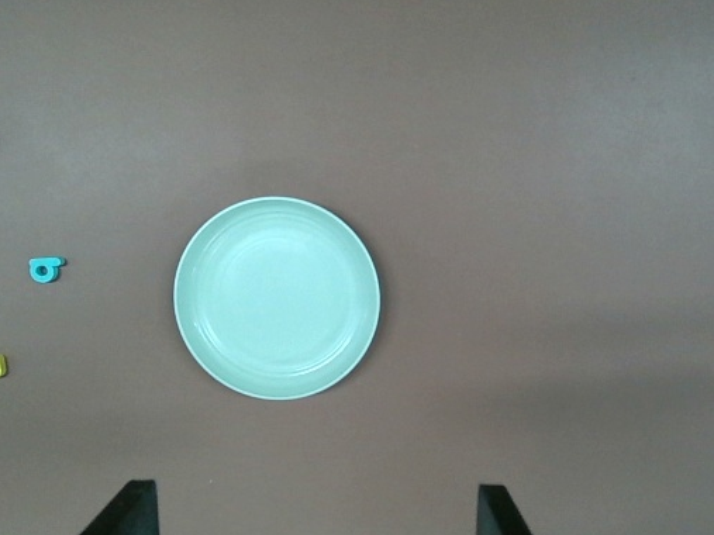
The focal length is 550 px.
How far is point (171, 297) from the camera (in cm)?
55.2
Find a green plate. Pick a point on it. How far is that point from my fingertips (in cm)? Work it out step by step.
Where the fingertips would meet: pixel (322, 496), depth ≈ 16.4 cm
Green plate: pixel (278, 285), depth ≈ 54.2 cm
Ahead = object depth - fingertip depth = 54.2 - 16.4 = 37.8 cm
Right of the fingertips ≈ -6.9 cm
Down from the fingertips ≈ -7.2 cm
Distance = √(ahead² + right² + down²) = √(37.8² + (-6.9)² + (-7.2)²) = 39.1 cm
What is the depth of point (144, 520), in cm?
14.2
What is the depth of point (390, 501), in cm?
58.3
